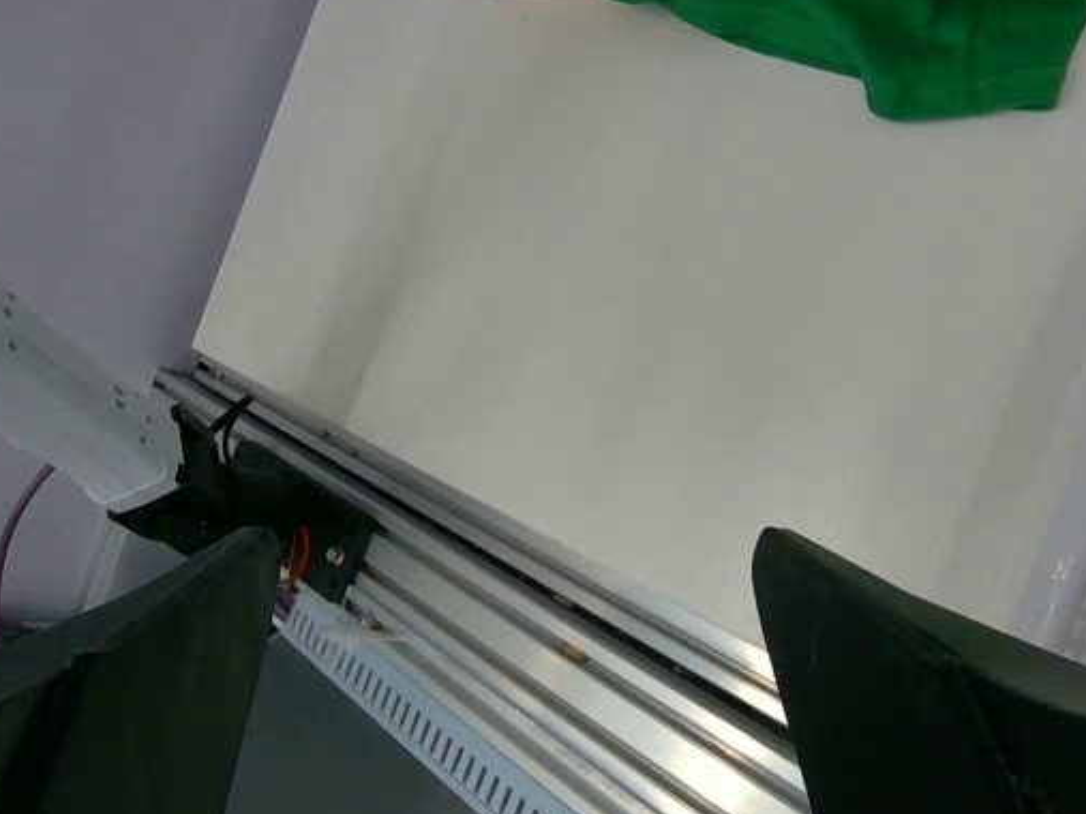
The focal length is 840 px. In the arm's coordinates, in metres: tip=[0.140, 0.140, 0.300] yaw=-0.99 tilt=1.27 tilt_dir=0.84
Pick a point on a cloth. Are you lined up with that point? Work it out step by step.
Cloth: at (947, 3)
Where the gripper would land if lowered vertically: (947, 619)
Offset right in the image ~ 0.048 m
Offset up in the image ~ 0.289 m
Image right, in the arm's axes = (cos(yaw), sin(yaw)) = (cos(-0.99), sin(-0.99)) = (0.549, -0.836)
Image up, in the arm's axes = (-sin(yaw), cos(yaw)) = (0.836, 0.549)
Move = offset right * image right + offset up * image up = 0.048 * (0.549, -0.836) + 0.289 * (0.836, 0.549) = (0.268, 0.119) m
New position = tip + move = (0.140, 0.140) + (0.268, 0.119) = (0.408, 0.259) m
Length of the move = sqrt(0.268**2 + 0.119**2) = 0.293 m
Lined up (within 0.02 m)? 0.293 >= 0.02, so no
